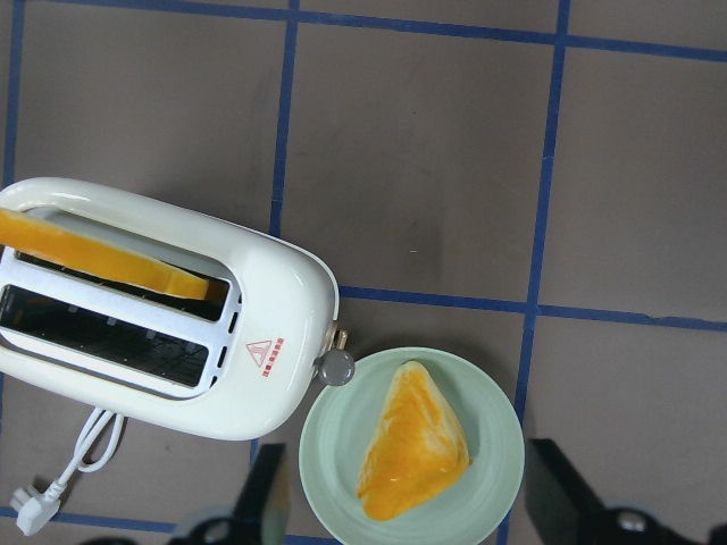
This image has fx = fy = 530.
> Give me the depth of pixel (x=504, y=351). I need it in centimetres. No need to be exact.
48 cm
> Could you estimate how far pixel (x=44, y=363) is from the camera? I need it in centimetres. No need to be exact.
32 cm
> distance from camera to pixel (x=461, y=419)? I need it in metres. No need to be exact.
0.49 m
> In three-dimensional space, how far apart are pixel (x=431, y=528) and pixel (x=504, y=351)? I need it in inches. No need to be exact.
7 in
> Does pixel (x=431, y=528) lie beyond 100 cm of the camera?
no
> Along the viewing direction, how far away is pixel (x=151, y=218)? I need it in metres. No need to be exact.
0.32 m
